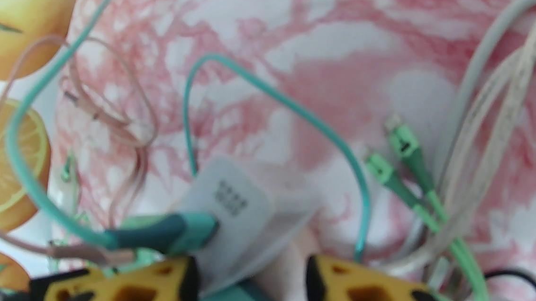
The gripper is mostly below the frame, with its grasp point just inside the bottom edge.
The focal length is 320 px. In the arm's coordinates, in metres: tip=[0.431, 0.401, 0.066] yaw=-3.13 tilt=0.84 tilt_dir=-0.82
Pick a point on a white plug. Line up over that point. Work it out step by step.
White plug: pixel (260, 203)
Where the gripper would land: (343, 228)
Error right in the picture ≈ 0.007 m (measured parallel to the ground, though from here the point appears left of the landing spot)
Error up in the picture ≈ 0.025 m
Picture right, in the arm's axes = (cos(yaw), sin(yaw)) = (cos(-3.13), sin(-3.13)) = (-1.000, -0.012)
Picture up, in the arm's axes = (-sin(yaw), cos(yaw)) = (0.012, -1.000)
Move = error right × picture right + error up × picture up = 0.007 × (-1.000, -0.012) + 0.025 × (0.012, -1.000) = (-0.007, -0.025) m
Goal = tip + move = (0.431, 0.401) + (-0.007, -0.025) = (0.424, 0.376) m
Distance to move = √((-0.007)² + (-0.025)²) = 0.026 m
Lined up already (within 0.02 m)? 0.026 ≥ 0.02, so no
